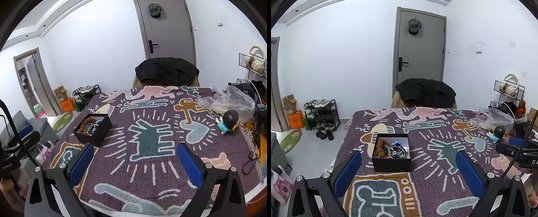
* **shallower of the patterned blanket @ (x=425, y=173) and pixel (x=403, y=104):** the patterned blanket @ (x=425, y=173)
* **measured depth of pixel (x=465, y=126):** 53 cm
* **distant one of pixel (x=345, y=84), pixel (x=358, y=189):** pixel (x=345, y=84)
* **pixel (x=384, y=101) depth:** 189 cm
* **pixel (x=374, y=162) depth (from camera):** 26 cm
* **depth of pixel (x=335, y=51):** 140 cm
